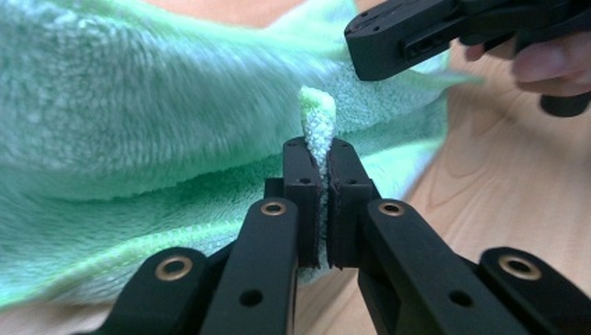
<question>Depth-wise, how much farther is the surface at x=354, y=166 than the surface at x=538, y=267?
A. 5.9 inches
B. 1.2 inches
C. 2.7 inches
D. 0.6 inches</question>
<answer>B</answer>
<question>How far into the scene is the surface at x=481, y=77, counting from the camera?
A. 4.2 inches
B. 2.1 inches
C. 8.5 inches</question>
<answer>C</answer>
<question>Guess how far the surface at x=94, y=281 is from the lens.
A. 3.6 inches
B. 1.7 inches</question>
<answer>A</answer>
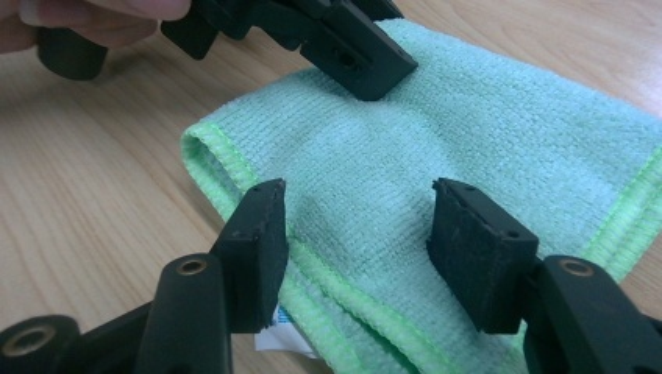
<question>How far into the scene is the green cloth at x=437, y=164, counting from the camera?
A. 8.8 inches
B. 4.3 inches</question>
<answer>B</answer>
<question>Guess how far the white tag at x=284, y=334 is from the lens.
A. 7.3 inches
B. 3.5 inches</question>
<answer>B</answer>
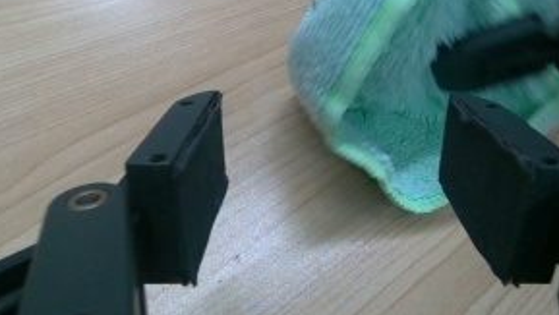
<question>How far into the scene is the cloth at x=420, y=24, counting from the camera?
A. 5.8 inches
B. 3.2 inches</question>
<answer>A</answer>
<question>Guess how far the surface at x=521, y=165 is from the lens.
A. 5.6 inches
B. 1.5 inches
C. 2.9 inches</question>
<answer>C</answer>
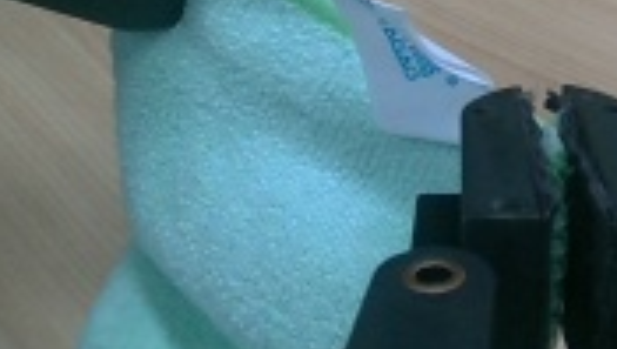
<question>How far into the scene is the white label at x=396, y=61, counting from the camera?
A. 2.0 inches
B. 4.2 inches
C. 1.4 inches
D. 2.9 inches</question>
<answer>B</answer>
<question>Guess how far the surface at x=5, y=333 is from the lens.
A. 31.2 inches
B. 57.1 inches
C. 17.0 inches
D. 9.3 inches</question>
<answer>D</answer>
